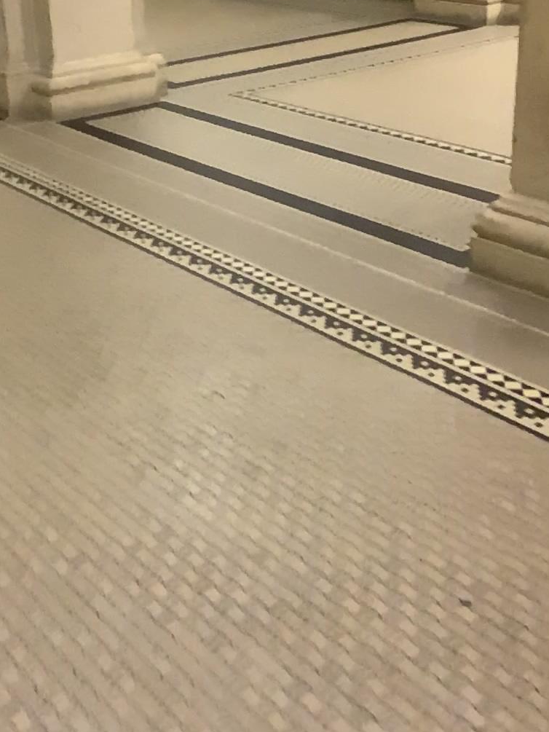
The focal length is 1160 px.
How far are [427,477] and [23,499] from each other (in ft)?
3.12

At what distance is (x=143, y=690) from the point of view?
2.15 m

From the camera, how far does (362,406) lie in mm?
3128

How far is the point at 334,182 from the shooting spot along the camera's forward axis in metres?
4.85

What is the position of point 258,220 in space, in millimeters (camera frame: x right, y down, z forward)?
(-61, -560, 4462)

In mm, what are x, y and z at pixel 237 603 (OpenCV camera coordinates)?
(-77, 473, 2375)

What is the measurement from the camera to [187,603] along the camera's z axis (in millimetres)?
2375

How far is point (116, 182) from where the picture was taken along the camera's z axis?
4897 mm

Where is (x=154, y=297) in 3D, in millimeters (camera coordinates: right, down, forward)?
(-396, -227, 3823)

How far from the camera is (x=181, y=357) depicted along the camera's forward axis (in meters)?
3.41

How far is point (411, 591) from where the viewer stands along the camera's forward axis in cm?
240

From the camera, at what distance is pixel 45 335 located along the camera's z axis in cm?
357

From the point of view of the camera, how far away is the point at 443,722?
81.5 inches
